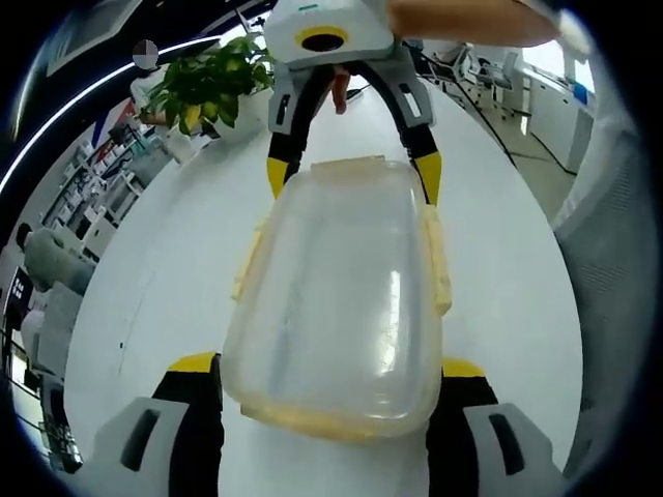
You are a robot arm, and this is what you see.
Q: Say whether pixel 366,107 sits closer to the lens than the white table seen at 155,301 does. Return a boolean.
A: False
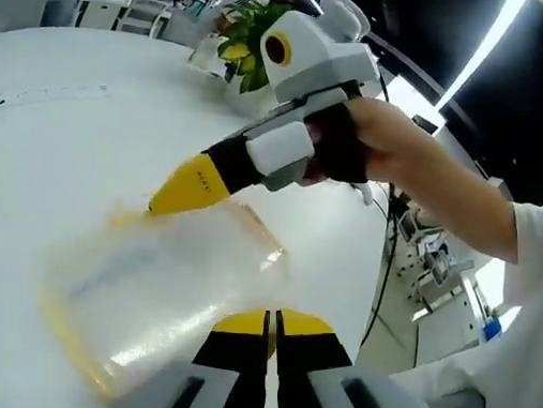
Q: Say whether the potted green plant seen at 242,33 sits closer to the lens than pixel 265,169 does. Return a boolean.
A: False
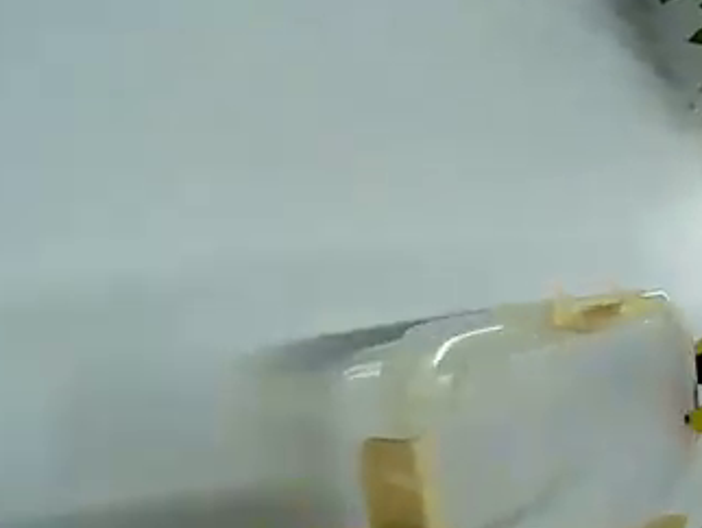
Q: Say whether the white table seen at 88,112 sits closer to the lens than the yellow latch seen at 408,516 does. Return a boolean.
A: False
